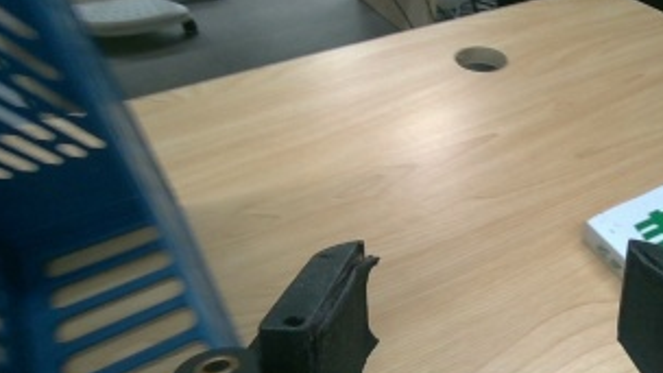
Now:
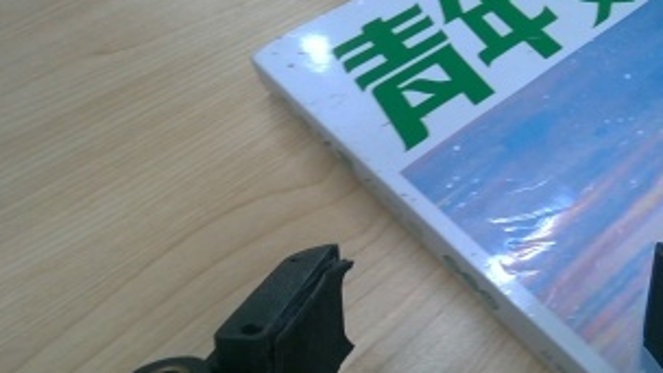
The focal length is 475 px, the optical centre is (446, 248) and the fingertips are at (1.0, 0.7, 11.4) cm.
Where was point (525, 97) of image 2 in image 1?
out of view
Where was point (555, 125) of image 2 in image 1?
out of view
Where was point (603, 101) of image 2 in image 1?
out of view
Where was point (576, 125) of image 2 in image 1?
out of view
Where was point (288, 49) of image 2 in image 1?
[608, 221]
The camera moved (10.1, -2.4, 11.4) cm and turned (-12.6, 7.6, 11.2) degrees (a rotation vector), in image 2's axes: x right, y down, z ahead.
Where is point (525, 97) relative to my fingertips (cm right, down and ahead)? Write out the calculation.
In image 1: out of view, so can't triangulate
Estimated depth ≈ 15.2 cm
Right of the camera = (x - centre x) · depth / focal length = (525 - 446) · 15.2 / 475 = 2.5 cm
Down from the camera = (y - centre y) · depth / focal length = (97 - 248) · 15.2 / 475 = -4.8 cm
Offset = (right, down, depth) - fingertips = (2.5, -4.8, 15.2) - (1.0, 0.7, 11.4) = (1.5, -5.5, 3.8) cm
Is that point where the fingertips would close? no
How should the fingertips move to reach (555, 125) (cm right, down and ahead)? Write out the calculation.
In image 1: out of view, so can't triangulate
Estimated depth ≈ 14.7 cm
Right of the camera = (x - centre x) · depth / focal length = (555 - 446) · 14.7 / 475 = 3.4 cm
Down from the camera = (y - centre y) · depth / focal length = (125 - 248) · 14.7 / 475 = -3.8 cm
Offset = (right, down, depth) - fingertips = (3.4, -3.8, 14.7) - (1.0, 0.7, 11.4) = (2.4, -4.5, 3.3) cm
Is that point where the fingertips would close? no
